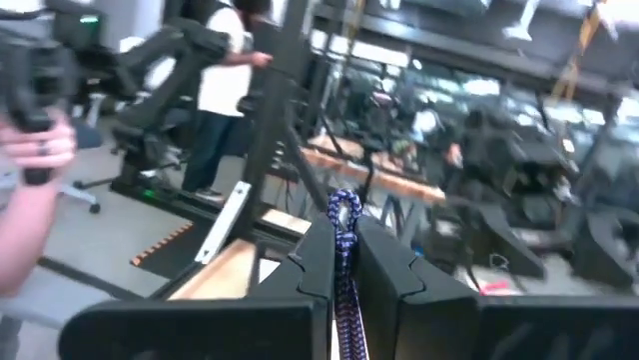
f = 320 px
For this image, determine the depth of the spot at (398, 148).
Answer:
2.21 meters
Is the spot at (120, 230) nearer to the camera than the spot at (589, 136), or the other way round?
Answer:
The spot at (120, 230)
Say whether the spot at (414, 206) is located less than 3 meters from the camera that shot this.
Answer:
Yes
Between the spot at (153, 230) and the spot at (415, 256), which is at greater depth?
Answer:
The spot at (153, 230)
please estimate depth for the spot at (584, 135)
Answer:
3.68 meters
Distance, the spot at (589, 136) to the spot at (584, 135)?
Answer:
0.05 meters
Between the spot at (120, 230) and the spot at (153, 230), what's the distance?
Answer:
0.19 meters
